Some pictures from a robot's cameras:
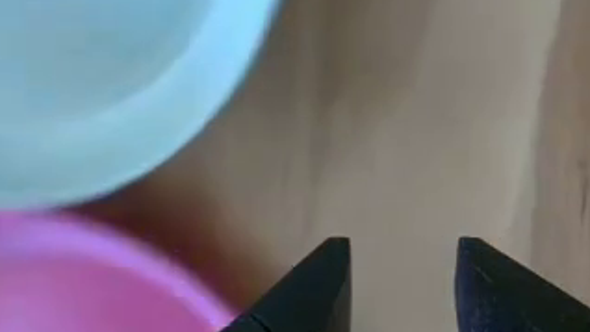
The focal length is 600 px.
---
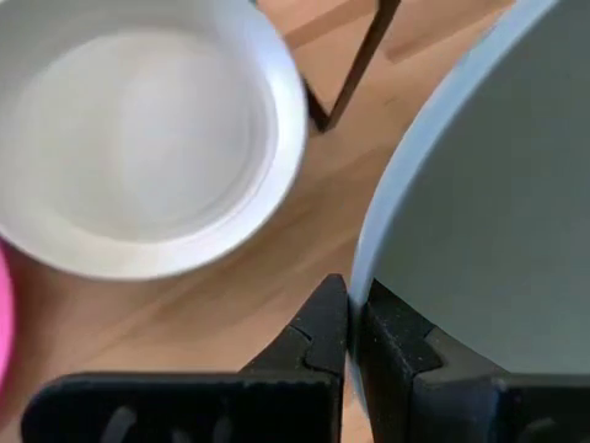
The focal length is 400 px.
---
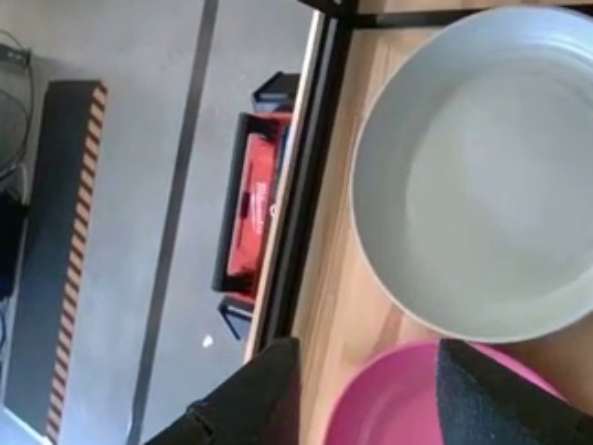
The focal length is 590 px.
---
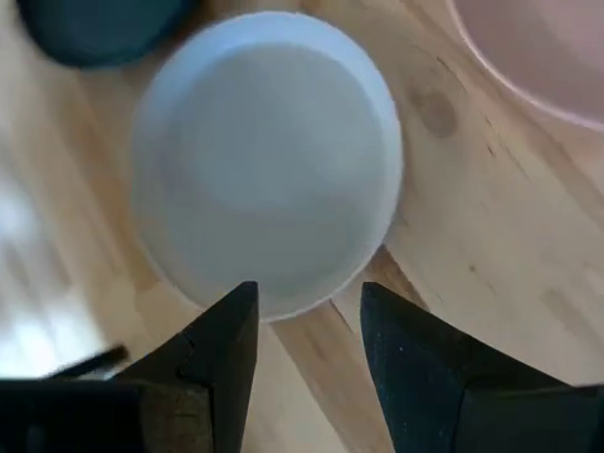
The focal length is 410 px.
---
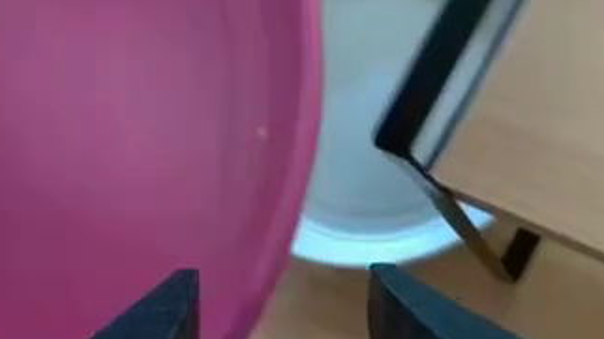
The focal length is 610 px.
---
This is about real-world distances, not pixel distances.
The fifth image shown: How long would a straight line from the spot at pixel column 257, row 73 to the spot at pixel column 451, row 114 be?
Roughly 2.5in.
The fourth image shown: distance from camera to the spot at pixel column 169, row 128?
Its depth is about 11.5in.
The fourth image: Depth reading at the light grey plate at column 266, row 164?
The camera is 10.4in from the light grey plate at column 266, row 164.
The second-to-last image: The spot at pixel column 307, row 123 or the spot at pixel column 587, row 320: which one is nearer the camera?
Pretty sure it's the spot at pixel column 587, row 320.
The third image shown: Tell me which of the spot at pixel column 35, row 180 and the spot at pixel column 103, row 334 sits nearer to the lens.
Looks like the spot at pixel column 103, row 334.
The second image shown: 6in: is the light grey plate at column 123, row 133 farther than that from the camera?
yes
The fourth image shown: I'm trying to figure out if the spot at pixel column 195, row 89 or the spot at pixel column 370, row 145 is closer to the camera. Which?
The nearer one is the spot at pixel column 370, row 145.
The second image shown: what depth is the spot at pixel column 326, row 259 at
Estimated at 10.4in.
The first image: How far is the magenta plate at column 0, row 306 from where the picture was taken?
Estimated at 9.7in.
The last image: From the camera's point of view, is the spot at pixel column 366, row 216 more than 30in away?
no
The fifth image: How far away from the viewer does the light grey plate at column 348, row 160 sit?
Estimated at 13.7in.
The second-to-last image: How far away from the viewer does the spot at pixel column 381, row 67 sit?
It's roughly 9.4in from the lens.
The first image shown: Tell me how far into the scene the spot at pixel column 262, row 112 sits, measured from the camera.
Roughly 8.0in.
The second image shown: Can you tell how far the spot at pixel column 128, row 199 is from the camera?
About 9.8in.
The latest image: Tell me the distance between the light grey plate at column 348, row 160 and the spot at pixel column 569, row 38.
approx 7.1in
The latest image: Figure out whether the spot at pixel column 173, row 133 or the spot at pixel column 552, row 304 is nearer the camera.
The spot at pixel column 173, row 133 is nearer.
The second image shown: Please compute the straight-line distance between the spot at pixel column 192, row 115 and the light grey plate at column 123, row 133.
Just about 1.7in.
